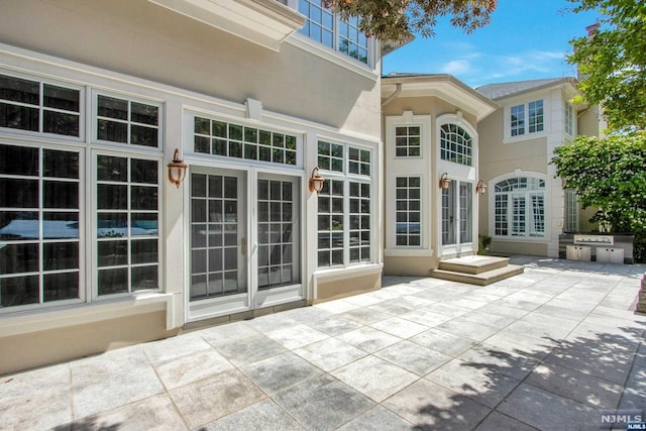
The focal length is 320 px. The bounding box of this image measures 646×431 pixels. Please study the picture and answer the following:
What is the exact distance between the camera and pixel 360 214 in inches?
265

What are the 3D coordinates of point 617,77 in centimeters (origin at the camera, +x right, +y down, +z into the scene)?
(416, -195, 455)

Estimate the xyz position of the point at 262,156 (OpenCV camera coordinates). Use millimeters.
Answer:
(-971, -947, 5203)

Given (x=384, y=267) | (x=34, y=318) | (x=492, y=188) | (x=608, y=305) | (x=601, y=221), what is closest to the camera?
(x=34, y=318)

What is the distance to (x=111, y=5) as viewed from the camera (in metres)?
3.82

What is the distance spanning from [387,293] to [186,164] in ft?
15.0

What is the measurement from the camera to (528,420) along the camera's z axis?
100 inches

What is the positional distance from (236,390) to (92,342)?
6.62 ft

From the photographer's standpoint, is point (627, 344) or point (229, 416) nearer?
point (229, 416)

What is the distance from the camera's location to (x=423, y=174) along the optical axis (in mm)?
8391

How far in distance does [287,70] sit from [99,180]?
10.9 ft

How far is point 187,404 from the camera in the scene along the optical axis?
2766 millimetres

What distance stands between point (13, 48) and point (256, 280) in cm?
390

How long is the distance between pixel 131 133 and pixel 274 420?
3640mm

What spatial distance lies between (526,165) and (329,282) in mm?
10800

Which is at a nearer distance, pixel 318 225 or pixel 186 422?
pixel 186 422

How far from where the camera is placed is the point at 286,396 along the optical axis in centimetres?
289

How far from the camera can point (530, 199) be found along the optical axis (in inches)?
497

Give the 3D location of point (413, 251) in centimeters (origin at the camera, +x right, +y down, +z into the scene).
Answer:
(235, 95, 838)

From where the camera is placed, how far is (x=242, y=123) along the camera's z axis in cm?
497

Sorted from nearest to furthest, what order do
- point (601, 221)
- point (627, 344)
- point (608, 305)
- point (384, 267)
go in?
point (627, 344), point (608, 305), point (384, 267), point (601, 221)

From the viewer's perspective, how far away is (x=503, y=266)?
8.81 m

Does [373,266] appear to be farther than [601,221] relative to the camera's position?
No
